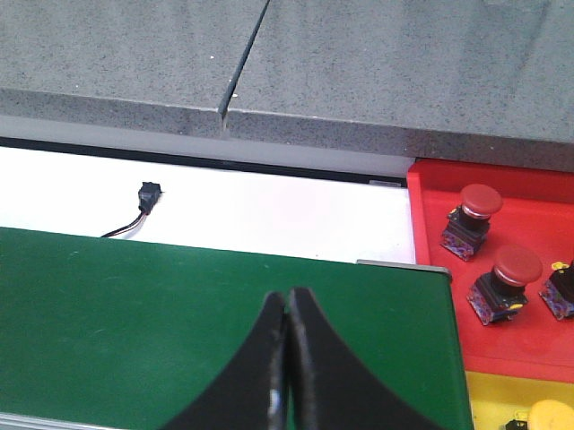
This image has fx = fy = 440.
Determine whether point (150,90) is positioned farther from the camera than point (313,290). Answer yes or no.
yes
Measured from the camera, is point (354,234) farther than point (132,296)? Answer yes or no.
yes
Need depth of point (277,269) from the camera. Reply in plain English.
I'd estimate 35.6 cm.
Camera-to-point (160,58) range? Reply in plain English.
Maybe 53.3 cm.
Find the distance between point (54,206) and the camera. Reply in plain English.
Point (54,206) sits about 49.2 cm away.
Straight-line distance, point (132,296) to point (54,206)? Reply in plain English.
About 22.0 cm, straight-line.
